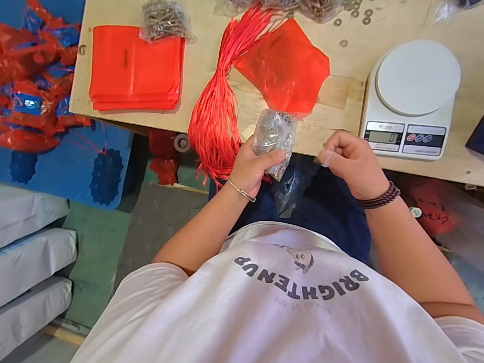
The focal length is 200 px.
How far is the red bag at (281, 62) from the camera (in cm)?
42.2
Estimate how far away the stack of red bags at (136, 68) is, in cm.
47.7
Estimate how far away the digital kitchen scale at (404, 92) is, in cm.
39.4
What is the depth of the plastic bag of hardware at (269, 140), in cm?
34.3
